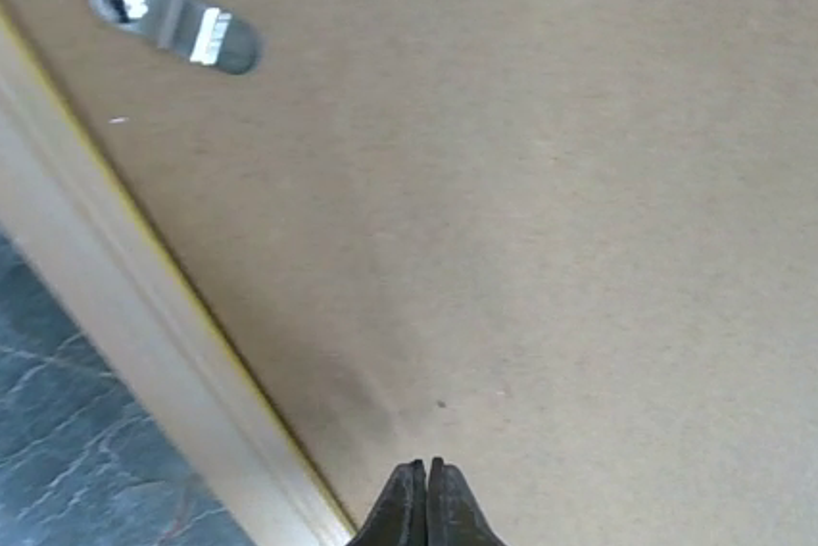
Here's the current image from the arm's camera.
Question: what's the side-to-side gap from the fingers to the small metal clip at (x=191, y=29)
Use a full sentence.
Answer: The off-center distance of the small metal clip at (x=191, y=29) from the gripper centerline is 0.033 m to the left.

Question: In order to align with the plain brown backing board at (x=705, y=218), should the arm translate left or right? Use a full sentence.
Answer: From the hand's current position, the plain brown backing board at (x=705, y=218) is to the right.

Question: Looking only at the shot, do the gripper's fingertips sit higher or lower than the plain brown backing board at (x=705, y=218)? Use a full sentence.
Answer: The gripper's fingertips are lower in the shot.

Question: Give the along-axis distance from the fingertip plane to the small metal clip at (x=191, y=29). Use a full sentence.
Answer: In the gripper's forward direction, the gap from the tips to the small metal clip at (x=191, y=29) measures 0.033 m.

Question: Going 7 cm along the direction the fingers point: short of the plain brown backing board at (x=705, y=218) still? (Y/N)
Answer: N

